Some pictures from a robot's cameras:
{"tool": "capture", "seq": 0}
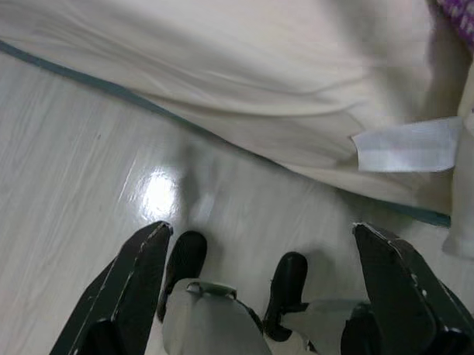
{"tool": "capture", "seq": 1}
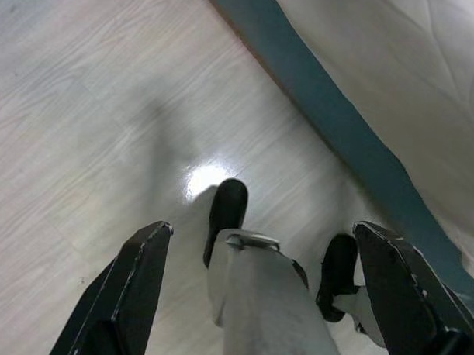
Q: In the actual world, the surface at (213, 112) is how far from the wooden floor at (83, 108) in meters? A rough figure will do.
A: approximately 0.24 metres
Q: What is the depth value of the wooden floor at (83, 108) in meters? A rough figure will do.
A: approximately 0.59 metres
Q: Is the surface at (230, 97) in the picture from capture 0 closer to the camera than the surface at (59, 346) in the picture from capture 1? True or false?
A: false
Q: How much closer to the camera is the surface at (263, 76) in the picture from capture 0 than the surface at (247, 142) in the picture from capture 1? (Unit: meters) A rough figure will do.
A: 0.37 metres
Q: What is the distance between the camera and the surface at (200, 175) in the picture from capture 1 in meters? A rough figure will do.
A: approximately 0.62 metres
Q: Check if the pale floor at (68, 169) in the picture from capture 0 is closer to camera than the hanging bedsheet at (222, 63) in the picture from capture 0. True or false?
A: false
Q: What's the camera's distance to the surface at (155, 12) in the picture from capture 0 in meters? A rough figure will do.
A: approximately 0.22 metres
